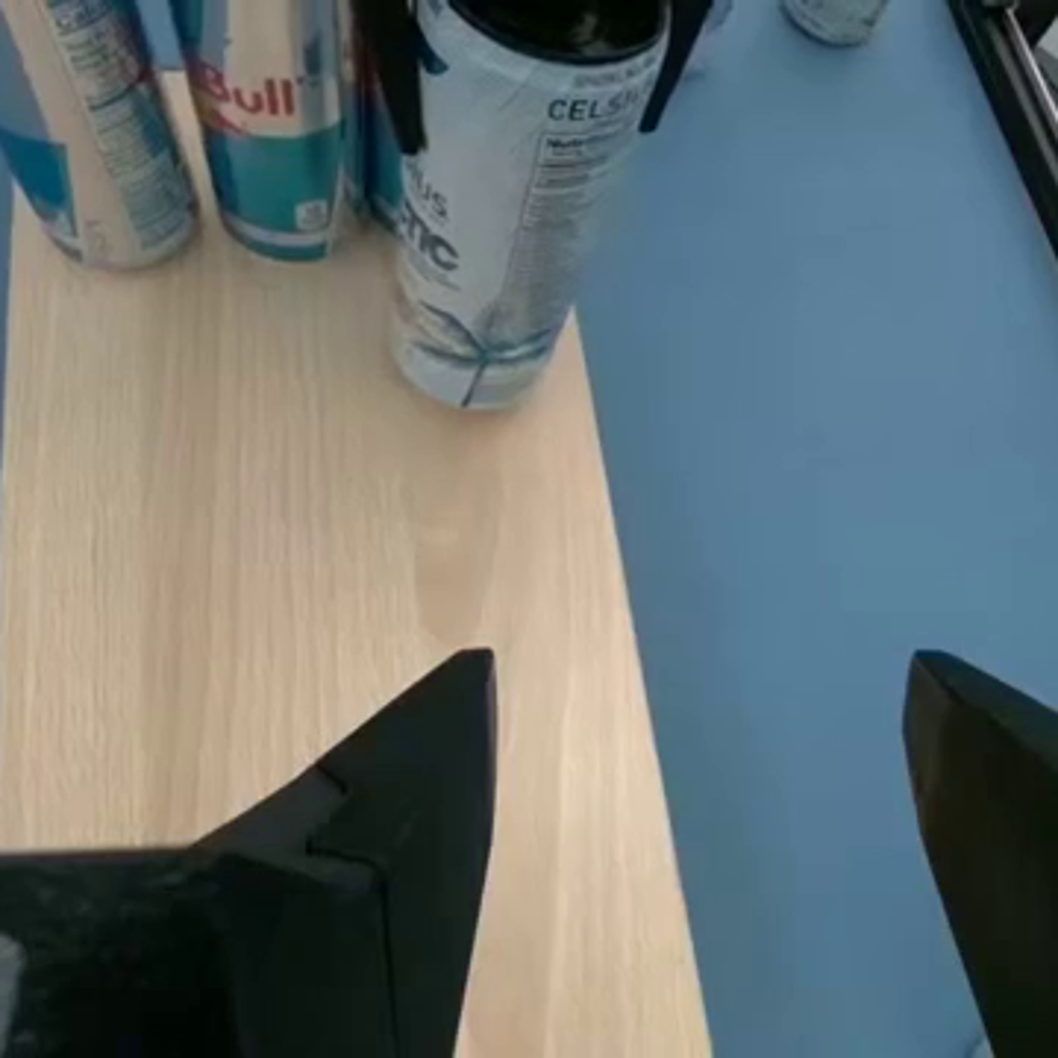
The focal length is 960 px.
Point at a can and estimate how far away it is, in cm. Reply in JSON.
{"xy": [54, 63], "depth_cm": 24.9}
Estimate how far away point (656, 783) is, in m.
0.310
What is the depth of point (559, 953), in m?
0.285
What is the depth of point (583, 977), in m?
0.284
